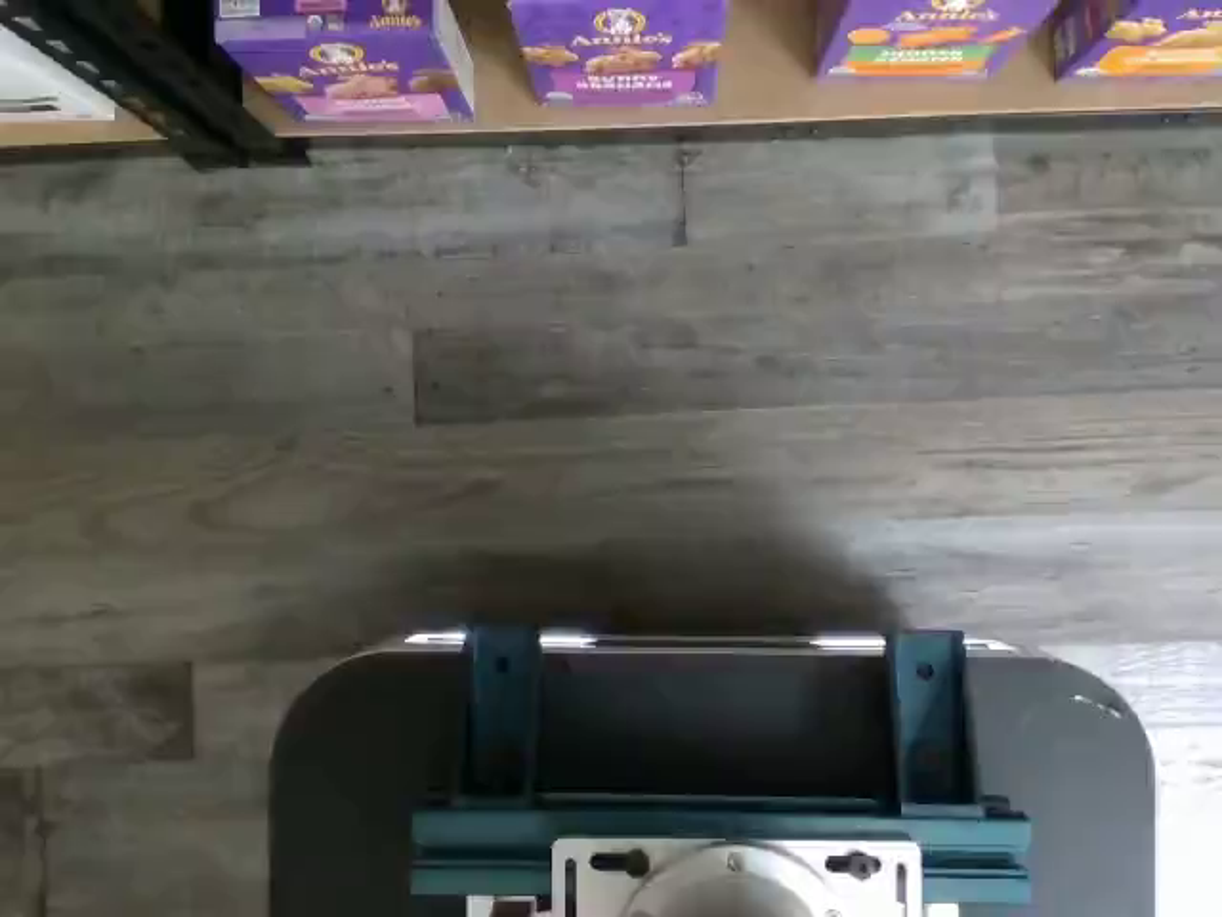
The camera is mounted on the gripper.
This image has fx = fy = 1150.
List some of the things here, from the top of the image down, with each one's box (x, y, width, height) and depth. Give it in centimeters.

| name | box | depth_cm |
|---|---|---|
| purple snack box | [216, 0, 258, 122] | 76.0 |
| purple snack box | [512, 0, 215, 107] | 79.7 |

